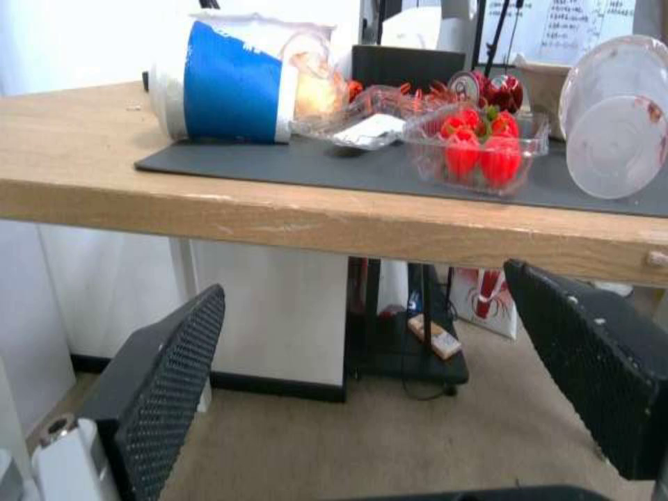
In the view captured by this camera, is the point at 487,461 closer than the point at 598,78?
No

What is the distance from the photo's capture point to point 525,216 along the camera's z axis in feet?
0.677

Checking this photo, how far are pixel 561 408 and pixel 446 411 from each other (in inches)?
15.56

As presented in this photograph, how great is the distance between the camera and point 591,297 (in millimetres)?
87

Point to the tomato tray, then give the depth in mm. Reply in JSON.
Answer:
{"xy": [480, 149], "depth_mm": 207}

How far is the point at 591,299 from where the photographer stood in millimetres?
85

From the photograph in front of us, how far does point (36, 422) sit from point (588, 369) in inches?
51.27

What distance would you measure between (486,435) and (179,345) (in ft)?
3.650

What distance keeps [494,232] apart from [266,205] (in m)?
0.133

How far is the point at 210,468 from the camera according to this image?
34.68 inches

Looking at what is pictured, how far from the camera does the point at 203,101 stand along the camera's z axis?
0.276m

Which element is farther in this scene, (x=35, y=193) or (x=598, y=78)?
(x=598, y=78)

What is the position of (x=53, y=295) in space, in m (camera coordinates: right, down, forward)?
(-0.829, 0.082, 0.975)

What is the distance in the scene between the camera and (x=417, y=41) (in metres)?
0.678

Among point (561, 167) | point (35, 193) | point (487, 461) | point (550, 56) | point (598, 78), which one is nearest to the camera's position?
point (35, 193)

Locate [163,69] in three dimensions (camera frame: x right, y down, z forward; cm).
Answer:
(-13.8, -11.2, 26.5)

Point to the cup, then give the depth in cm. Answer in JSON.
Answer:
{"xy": [229, 80], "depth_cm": 27.7}

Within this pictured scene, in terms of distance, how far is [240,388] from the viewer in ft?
3.530

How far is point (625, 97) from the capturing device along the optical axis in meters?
0.214
